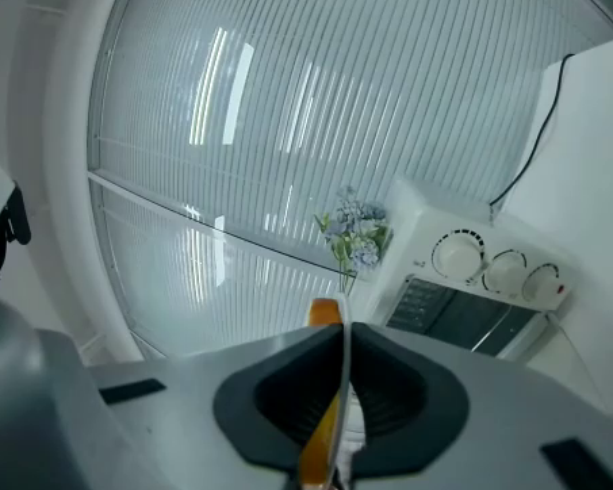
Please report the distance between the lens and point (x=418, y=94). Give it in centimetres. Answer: 32.2
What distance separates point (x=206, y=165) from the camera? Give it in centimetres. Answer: 54.9
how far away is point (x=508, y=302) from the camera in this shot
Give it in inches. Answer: 6.7
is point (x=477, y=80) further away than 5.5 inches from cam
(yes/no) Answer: yes
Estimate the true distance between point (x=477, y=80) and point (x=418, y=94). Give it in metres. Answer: 0.144
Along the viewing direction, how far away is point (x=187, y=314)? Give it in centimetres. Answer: 89.7
